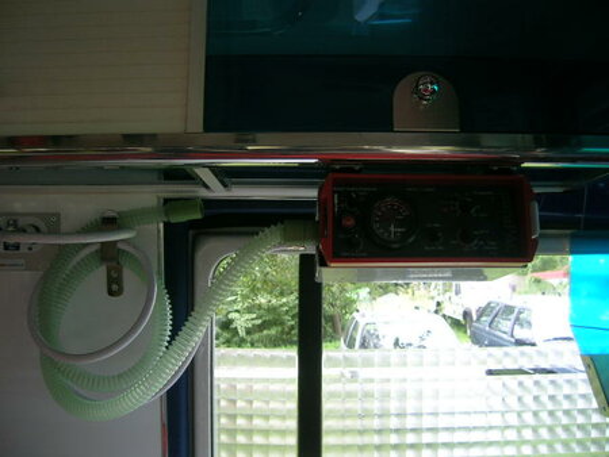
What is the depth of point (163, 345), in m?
0.695
